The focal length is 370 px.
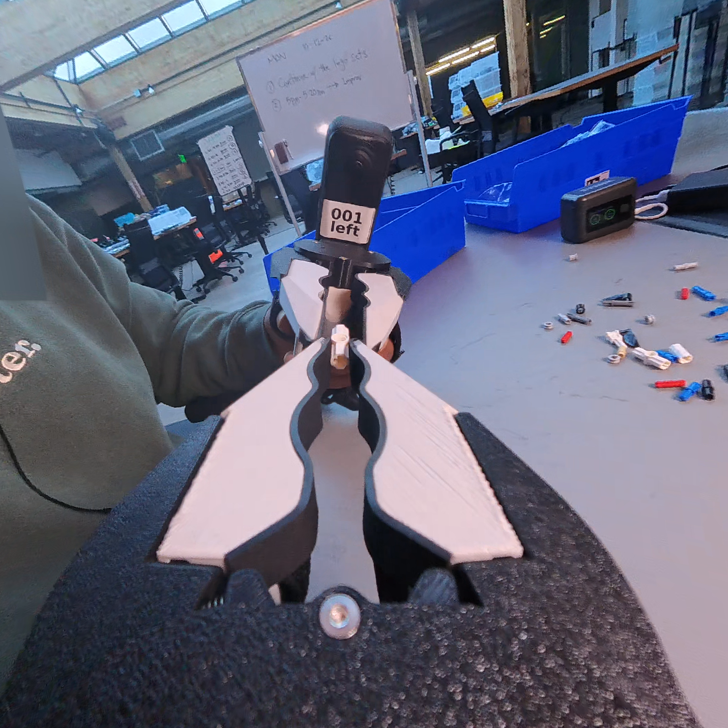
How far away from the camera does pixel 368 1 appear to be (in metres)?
2.034

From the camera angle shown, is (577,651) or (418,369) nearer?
(577,651)

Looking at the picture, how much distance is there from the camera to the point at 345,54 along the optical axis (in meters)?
2.136

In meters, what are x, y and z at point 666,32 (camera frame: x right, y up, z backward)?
(3.321, 3.653, -4.473)

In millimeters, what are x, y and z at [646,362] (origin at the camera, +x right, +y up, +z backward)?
(205, 0, -283)

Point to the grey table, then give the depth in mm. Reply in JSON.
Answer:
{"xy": [569, 462], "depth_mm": 231}

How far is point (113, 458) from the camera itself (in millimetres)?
248

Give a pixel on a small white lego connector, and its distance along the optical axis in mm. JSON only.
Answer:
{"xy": [339, 350], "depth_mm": 143}

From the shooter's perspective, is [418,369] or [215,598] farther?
[418,369]

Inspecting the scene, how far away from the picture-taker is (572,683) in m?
0.045

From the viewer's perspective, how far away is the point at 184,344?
15.91 inches

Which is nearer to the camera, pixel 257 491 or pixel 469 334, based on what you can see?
pixel 257 491

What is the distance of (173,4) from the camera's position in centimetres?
421.9

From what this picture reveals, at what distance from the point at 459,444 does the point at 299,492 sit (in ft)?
0.127

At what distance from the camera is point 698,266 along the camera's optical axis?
1.241 ft

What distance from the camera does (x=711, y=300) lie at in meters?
0.326

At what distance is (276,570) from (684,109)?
0.837 metres

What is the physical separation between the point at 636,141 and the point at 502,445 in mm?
746

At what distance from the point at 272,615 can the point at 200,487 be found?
0.033 metres
